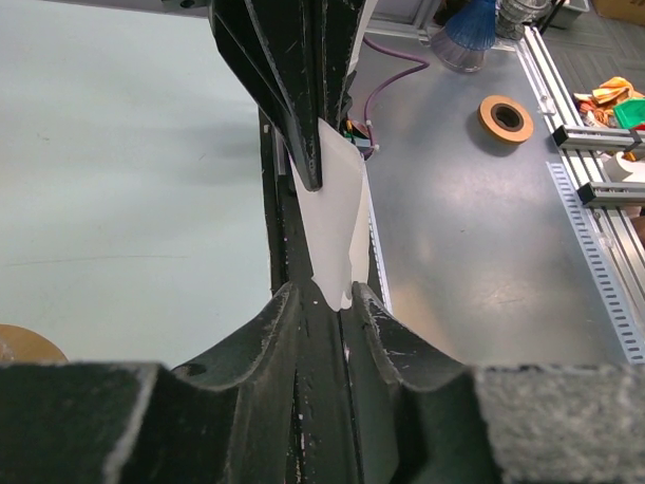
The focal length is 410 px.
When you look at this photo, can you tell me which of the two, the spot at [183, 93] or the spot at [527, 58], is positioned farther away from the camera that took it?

The spot at [527, 58]

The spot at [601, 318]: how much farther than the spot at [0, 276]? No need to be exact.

13 cm

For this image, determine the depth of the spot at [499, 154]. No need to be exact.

68 cm

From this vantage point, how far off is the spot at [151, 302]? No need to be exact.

47 cm

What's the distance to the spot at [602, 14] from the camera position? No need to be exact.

265 cm

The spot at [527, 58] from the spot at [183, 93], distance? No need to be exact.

68 cm

